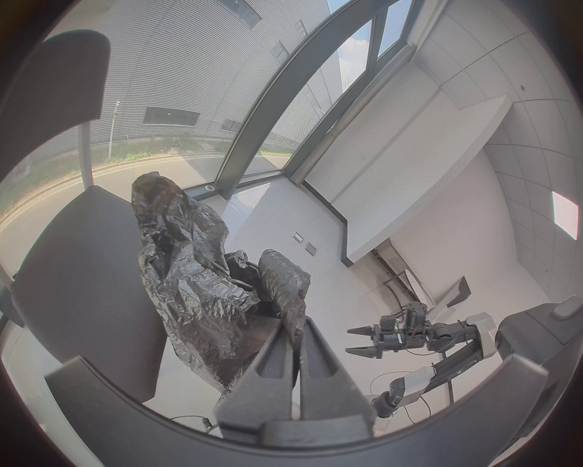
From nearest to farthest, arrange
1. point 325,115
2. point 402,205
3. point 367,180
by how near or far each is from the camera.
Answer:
1. point 402,205
2. point 325,115
3. point 367,180

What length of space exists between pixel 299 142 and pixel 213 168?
149.8 cm

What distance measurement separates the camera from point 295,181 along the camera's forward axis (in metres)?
2.47

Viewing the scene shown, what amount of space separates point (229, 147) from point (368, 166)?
7.045 ft

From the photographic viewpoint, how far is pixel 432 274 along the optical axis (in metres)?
2.31

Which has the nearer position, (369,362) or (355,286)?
(369,362)

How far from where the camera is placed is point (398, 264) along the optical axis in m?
2.48

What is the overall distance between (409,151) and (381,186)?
734 millimetres

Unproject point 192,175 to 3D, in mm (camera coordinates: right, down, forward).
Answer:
(-644, -389, 884)

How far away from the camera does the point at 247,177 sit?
1.53 meters

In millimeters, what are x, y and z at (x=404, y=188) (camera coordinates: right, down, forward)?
(1387, -576, 1631)

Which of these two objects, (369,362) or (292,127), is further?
(292,127)

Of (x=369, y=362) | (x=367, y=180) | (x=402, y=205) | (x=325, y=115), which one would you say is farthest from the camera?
(x=367, y=180)

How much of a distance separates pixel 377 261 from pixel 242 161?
2740mm

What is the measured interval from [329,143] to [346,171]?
551 millimetres

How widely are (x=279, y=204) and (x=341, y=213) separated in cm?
142.1

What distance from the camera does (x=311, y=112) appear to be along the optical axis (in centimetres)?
151.7

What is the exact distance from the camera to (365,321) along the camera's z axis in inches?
52.36

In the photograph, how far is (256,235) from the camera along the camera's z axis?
1183mm

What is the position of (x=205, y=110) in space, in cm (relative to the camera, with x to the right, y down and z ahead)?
(-42.8, -61.8, 59.1)

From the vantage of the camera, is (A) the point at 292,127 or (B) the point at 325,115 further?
(B) the point at 325,115

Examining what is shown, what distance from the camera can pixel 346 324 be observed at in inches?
44.93

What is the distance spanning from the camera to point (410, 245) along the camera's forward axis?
2.31m
